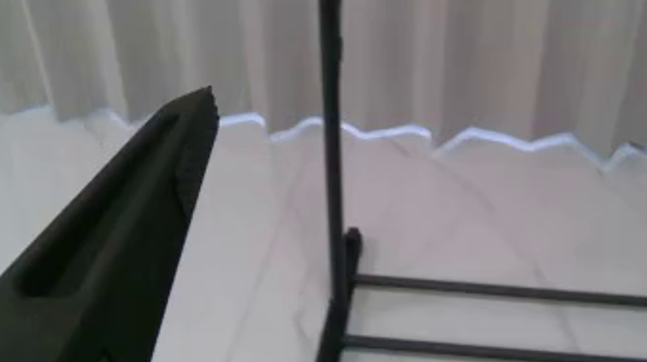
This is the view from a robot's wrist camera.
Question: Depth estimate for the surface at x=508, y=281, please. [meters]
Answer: 1.155 m

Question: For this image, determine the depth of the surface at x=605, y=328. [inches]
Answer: 41.0 in

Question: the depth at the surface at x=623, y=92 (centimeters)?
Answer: 136.2 cm

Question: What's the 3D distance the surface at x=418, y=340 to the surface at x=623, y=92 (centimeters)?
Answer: 78.4 cm

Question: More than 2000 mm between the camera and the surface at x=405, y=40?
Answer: No

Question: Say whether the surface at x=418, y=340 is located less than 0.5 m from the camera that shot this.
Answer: No

